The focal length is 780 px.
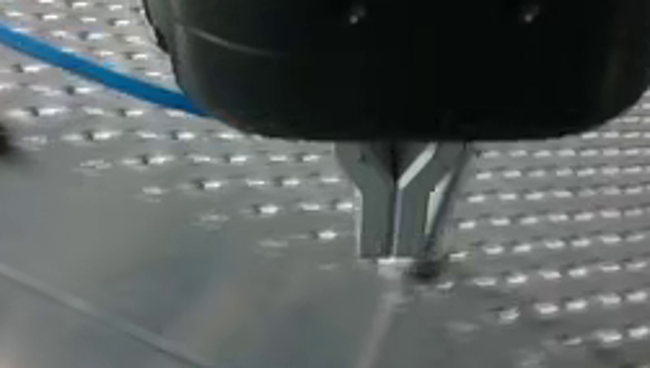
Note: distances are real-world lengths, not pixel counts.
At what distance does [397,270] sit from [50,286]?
10.1 cm

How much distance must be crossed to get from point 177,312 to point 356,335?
0.158ft

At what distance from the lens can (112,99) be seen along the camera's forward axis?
27.9 cm

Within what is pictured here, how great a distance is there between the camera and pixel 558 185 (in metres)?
0.32

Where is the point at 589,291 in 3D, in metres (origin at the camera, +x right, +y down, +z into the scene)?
(0.088, 0.036, 0.260)

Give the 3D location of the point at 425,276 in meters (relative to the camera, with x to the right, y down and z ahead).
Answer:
(0.031, 0.029, 0.243)

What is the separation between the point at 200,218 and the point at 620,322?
0.14 meters

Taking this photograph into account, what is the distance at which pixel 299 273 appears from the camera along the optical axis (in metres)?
0.23

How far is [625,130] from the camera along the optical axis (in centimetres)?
38.5

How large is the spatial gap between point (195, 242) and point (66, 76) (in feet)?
0.32

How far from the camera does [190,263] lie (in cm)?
21.8

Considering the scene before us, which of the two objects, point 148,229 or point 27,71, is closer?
point 148,229

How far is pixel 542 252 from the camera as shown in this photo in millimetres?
273

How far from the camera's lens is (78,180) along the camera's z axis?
0.23 metres

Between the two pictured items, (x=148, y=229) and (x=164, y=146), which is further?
(x=164, y=146)

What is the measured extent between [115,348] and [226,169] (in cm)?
8.9

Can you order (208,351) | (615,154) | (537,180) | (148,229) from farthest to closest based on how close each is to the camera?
1. (615,154)
2. (537,180)
3. (148,229)
4. (208,351)

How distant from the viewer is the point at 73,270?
0.20m

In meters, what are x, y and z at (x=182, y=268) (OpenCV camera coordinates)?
(-0.039, 0.023, 0.216)

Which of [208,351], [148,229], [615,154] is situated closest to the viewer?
[208,351]

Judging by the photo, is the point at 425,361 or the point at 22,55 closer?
the point at 425,361

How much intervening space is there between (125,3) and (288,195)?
144 millimetres

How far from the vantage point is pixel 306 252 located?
0.24m
